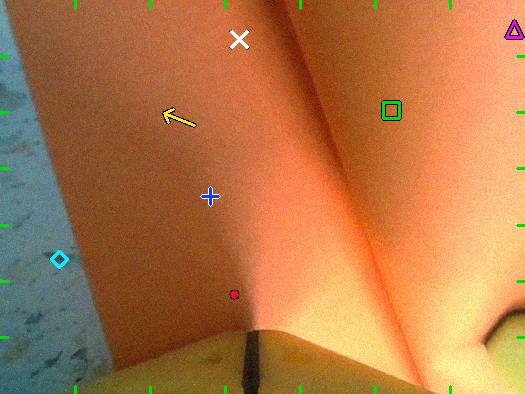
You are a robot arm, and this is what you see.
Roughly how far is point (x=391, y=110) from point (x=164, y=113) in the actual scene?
Straight-line distance, point (x=391, y=110) to point (x=164, y=113): 3.4 cm.
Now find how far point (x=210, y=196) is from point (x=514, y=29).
The distance of point (x=514, y=29) from point (x=210, y=196) is about 4.7 cm.
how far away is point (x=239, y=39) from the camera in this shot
The camera sees point (x=239, y=39) at a depth of 6.6 cm.
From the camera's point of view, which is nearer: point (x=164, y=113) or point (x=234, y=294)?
Comparing how far point (x=164, y=113) and point (x=234, y=294) are from the camera, the nearer is point (x=164, y=113).
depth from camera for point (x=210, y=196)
The picture puts point (x=210, y=196) at a depth of 7.4 cm.
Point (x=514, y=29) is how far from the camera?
Relative to the camera, point (x=514, y=29) sits at a depth of 6.4 cm.
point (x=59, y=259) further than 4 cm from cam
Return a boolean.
True
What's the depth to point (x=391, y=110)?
From the look of it, point (x=391, y=110) is 7.4 cm from the camera.
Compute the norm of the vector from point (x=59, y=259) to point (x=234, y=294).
A straight line from point (x=59, y=259) to point (x=234, y=294) would be 3.3 cm long.
